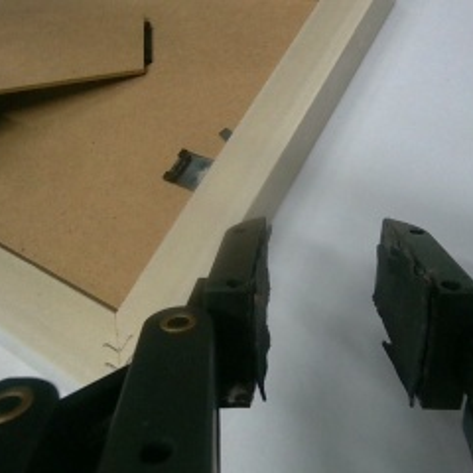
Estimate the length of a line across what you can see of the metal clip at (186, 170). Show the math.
Real size ≈ 1.3 cm
Opposite edges: (180, 183), (195, 153)
Apparent size = √((195 - 180)² + (183 - 153)²) = 34 px
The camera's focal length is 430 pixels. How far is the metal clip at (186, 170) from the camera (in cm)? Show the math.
Distance = focal length · real size / apparent size = 430 · 1.3 / 34 = 16.4 cm
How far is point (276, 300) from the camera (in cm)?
14.5
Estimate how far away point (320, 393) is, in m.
0.128
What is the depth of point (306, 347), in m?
0.136
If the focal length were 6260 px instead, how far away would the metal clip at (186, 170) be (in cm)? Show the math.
Distance = focal length · real size / apparent size = 6260 · 1.3 / 34 = 239.4 cm
